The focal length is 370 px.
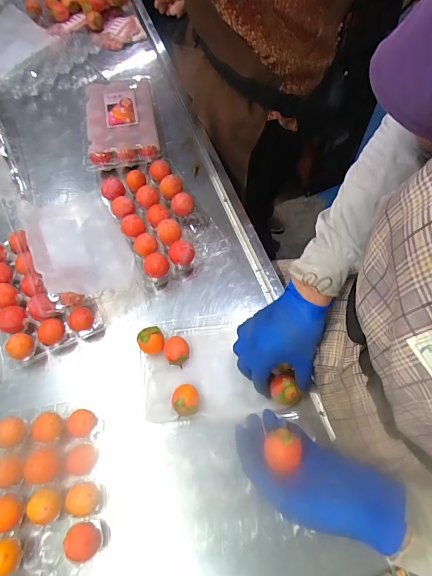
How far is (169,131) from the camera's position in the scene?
2.444 ft

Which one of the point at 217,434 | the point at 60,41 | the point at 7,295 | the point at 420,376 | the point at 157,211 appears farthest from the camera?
the point at 60,41

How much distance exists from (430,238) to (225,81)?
20.91 inches

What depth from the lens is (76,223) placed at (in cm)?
60.5

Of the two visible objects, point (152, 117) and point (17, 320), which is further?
point (152, 117)

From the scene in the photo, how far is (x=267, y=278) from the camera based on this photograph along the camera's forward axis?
59.3 cm

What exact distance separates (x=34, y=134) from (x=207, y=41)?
0.36m

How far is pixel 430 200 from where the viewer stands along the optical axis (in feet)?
0.73

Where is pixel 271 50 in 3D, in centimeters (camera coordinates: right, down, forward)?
(8.1, -34.7, 54.3)

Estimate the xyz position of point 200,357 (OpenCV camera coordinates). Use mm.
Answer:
(-22, 98, 526)

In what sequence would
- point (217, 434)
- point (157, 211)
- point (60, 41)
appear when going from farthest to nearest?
point (60, 41), point (157, 211), point (217, 434)

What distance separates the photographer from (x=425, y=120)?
0.30 m

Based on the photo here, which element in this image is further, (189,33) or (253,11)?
(189,33)

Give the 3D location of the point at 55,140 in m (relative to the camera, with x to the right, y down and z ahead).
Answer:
(-0.304, -0.280, 0.704)

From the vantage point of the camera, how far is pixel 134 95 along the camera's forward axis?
0.69m

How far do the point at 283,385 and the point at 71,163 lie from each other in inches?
21.51

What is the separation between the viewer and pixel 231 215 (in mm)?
646

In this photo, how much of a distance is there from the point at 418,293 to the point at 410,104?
0.17 m

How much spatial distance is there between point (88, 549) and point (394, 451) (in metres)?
0.35

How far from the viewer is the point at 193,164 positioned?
0.69 m

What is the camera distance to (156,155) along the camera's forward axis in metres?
0.67

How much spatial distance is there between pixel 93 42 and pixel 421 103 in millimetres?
726

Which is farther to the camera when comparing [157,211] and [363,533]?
[157,211]
